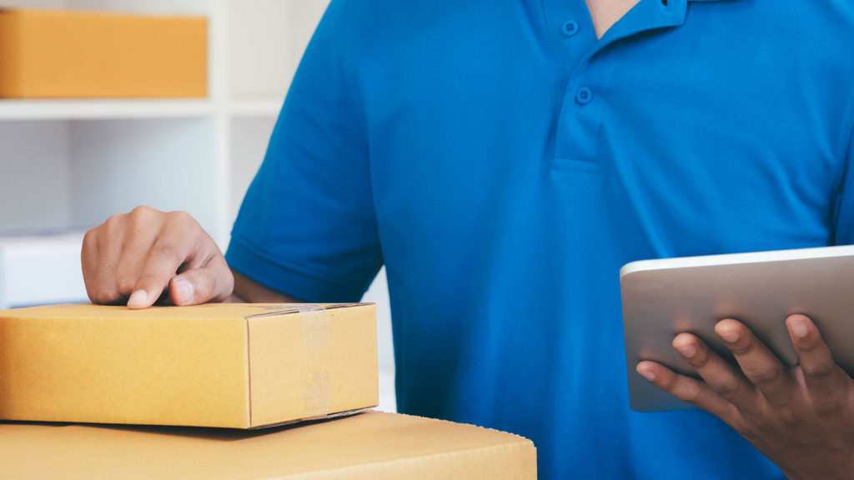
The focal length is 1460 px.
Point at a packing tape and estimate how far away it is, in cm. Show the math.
Location: (316, 357)
Opposite edges: (313, 305), (319, 416)
Size in pixels = √((319 − 313)² + (416 − 305)²) = 111 px
Physical size ≈ 8.0 cm
Distance from the camera = focal length × physical size ÷ size in pixels = 1460 × 8.0 ÷ 111 = 105.2 cm
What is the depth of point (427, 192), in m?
1.303
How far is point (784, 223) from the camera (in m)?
1.206
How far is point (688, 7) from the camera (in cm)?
122.1
